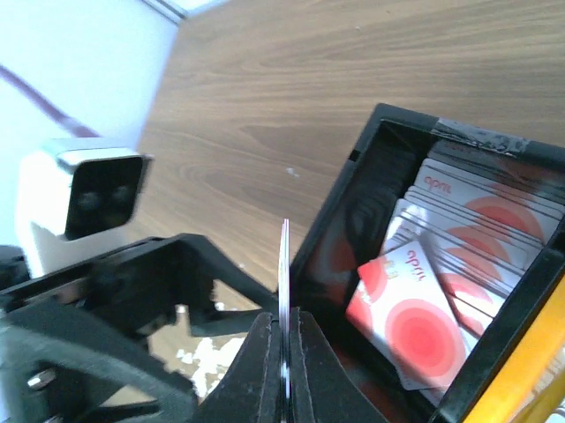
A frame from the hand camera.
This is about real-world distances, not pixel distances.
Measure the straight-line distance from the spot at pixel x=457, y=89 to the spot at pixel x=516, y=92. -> 40 mm
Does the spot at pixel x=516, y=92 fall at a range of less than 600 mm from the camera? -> yes
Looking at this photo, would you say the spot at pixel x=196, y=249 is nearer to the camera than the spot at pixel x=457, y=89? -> yes
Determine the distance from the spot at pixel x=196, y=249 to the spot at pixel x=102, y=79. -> 623 mm
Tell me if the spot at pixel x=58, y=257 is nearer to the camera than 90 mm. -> no
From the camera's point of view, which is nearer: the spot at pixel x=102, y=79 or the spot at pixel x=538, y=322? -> the spot at pixel x=538, y=322
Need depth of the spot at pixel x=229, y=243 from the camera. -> 401 mm
